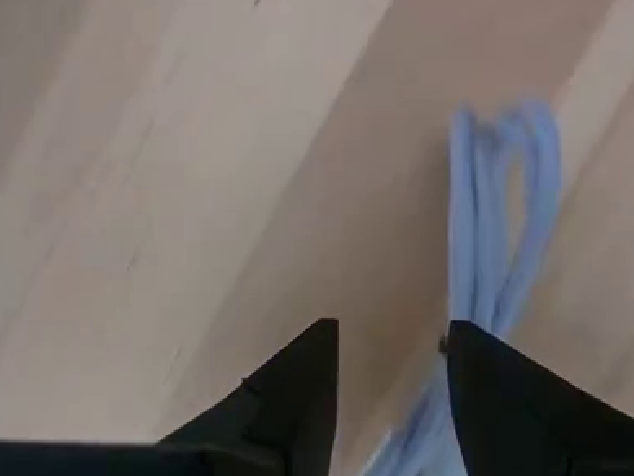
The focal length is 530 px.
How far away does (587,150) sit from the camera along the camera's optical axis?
0.404ft

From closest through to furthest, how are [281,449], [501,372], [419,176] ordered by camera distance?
[281,449] → [501,372] → [419,176]

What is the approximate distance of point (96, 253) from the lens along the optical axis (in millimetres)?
138

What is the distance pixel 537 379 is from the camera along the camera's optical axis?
0.245 feet

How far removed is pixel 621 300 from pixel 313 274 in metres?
0.075

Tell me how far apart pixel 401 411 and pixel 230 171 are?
7.3cm

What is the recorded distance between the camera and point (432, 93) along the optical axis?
12.7 centimetres

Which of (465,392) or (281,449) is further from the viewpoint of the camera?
(465,392)

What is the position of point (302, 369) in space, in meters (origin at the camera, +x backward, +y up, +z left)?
(-0.080, -0.020, 0.002)

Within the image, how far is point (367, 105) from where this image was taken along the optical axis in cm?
12.9

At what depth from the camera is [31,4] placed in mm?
139

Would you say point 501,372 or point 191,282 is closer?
point 501,372

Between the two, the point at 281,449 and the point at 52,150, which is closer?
the point at 281,449

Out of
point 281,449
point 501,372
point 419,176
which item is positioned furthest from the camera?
point 419,176

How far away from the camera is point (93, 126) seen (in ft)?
0.452

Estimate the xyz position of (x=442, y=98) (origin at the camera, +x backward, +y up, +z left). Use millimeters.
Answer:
(-127, 34, -30)

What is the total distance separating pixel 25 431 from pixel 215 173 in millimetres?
85

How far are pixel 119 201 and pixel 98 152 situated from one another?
0.014 meters

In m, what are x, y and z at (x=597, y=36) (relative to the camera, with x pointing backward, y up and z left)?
(-0.122, 0.048, -0.067)

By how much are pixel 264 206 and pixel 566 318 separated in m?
0.079

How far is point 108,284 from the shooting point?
138 millimetres

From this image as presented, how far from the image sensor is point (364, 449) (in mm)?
130

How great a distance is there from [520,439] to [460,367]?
0.024 meters
